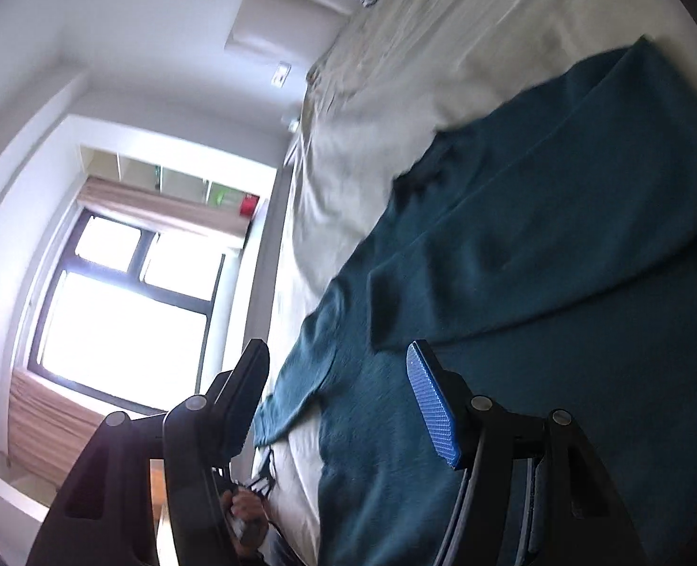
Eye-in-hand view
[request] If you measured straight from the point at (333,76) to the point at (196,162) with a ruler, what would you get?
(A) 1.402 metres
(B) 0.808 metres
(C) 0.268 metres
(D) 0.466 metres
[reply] A
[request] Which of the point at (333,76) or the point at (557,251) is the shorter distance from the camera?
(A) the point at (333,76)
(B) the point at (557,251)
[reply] B
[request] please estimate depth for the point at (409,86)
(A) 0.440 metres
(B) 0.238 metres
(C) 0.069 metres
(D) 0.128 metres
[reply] A
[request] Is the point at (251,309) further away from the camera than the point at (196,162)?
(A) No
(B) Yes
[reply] A
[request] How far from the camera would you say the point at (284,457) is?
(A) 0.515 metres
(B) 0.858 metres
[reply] A
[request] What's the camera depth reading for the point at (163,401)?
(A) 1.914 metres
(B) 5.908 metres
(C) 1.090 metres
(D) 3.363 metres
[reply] A
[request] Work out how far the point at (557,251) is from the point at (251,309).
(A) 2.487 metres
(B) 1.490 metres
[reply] B
